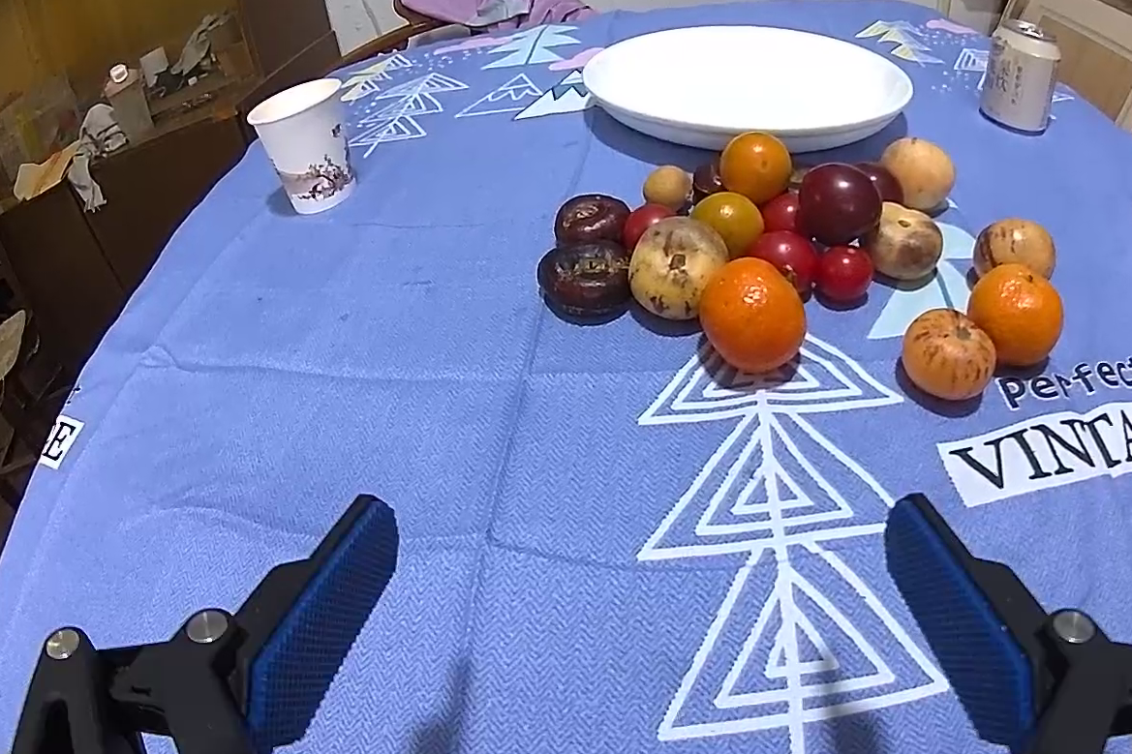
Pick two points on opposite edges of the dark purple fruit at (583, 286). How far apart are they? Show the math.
Physical size: about 3.7 cm
Edges: (582, 243), (584, 318)
Size in pixels = sqrt((584 - 582)^2 + (318 - 243)^2) = 75 px
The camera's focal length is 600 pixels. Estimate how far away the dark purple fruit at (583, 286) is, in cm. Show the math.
Depth = focal length * physical size / size in pixels = 600 * 3.7 / 75 = 29.6 cm
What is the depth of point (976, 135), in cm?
41.0
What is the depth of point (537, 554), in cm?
19.2
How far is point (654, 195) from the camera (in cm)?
32.7
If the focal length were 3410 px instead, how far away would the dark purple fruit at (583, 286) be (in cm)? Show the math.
Depth = focal length * physical size / size in pixels = 3410 * 3.7 / 75 = 168.2 cm
